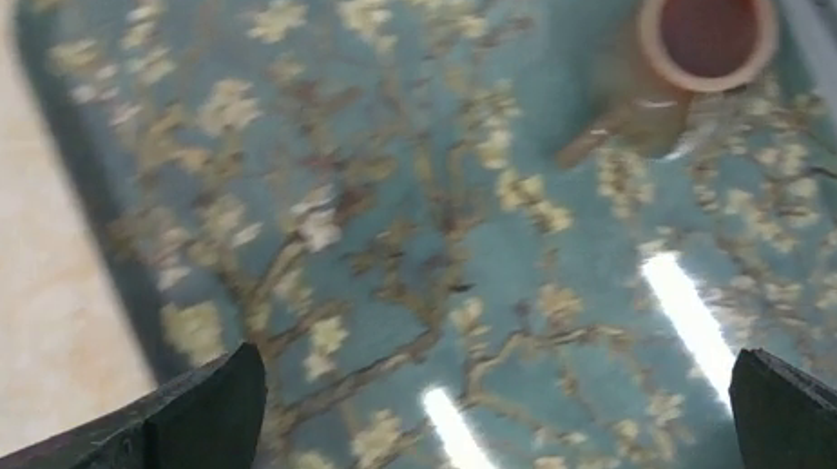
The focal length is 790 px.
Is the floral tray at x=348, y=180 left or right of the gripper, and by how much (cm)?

My estimate is 7.0 cm left.

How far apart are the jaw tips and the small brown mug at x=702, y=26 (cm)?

The gap is 15.1 cm.

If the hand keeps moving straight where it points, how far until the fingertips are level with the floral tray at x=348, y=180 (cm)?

16.7 cm along the approach axis.

